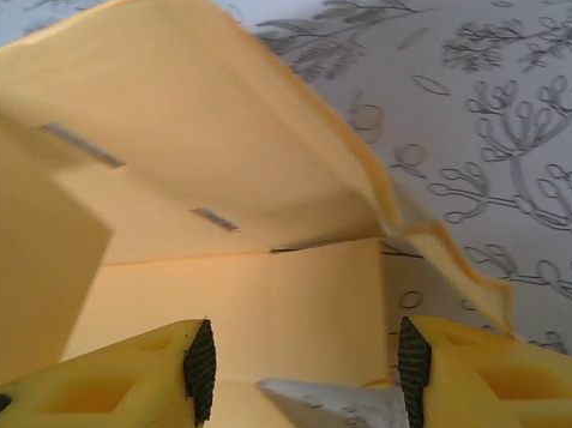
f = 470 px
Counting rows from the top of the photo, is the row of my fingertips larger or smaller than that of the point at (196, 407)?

Smaller.

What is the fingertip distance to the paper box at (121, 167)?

Around 0.057 m.

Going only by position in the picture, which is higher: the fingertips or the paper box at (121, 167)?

The paper box at (121, 167).

